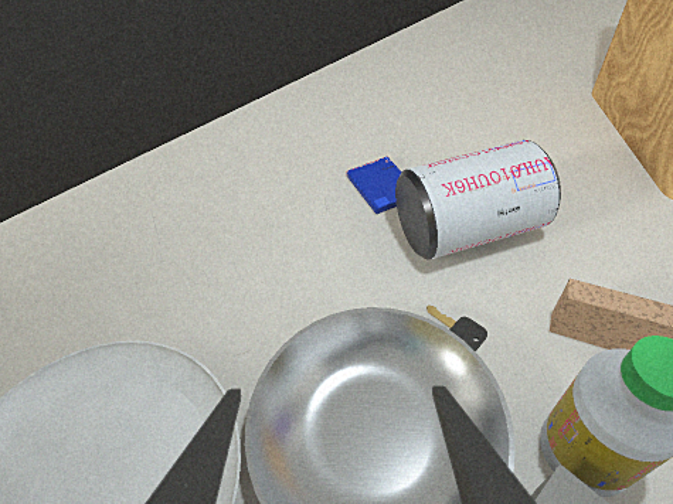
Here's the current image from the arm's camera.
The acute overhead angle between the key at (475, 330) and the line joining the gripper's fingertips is 45°.
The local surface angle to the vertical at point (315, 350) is 48°.
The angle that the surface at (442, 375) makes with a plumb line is 56°.
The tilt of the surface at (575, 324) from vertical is 0°.
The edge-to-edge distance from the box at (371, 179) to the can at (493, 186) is 18 millimetres.
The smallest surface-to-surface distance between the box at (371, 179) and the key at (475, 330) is 105 millimetres.
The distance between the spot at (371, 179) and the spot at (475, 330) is 176 millimetres.
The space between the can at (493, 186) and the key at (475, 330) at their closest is 36 millimetres.
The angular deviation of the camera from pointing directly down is 40°.
